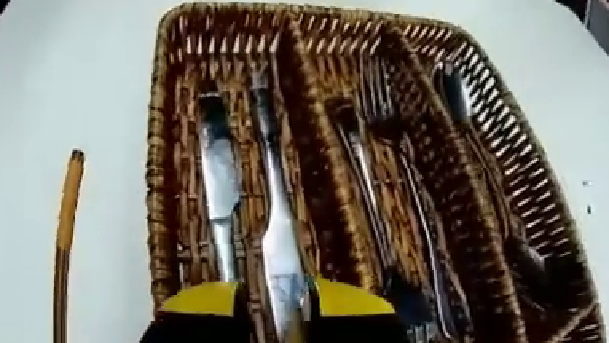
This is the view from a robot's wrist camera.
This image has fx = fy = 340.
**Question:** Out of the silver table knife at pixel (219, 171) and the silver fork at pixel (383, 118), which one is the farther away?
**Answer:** the silver fork

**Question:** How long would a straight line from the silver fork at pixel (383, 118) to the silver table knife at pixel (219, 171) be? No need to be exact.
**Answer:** 12 centimetres

